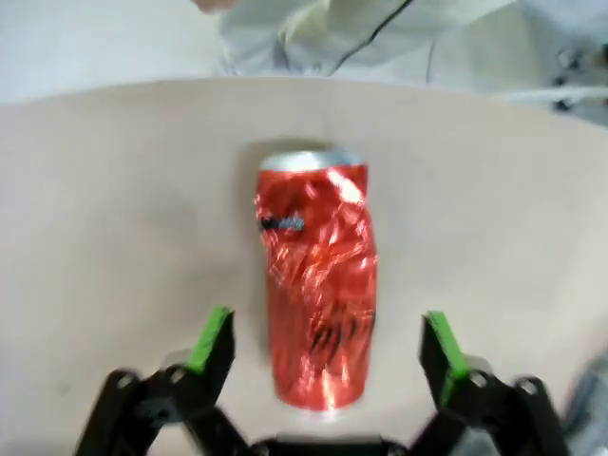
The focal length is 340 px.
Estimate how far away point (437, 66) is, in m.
1.076
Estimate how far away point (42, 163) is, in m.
0.141
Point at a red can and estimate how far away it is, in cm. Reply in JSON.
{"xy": [311, 206], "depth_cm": 14.2}
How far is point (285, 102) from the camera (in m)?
0.173
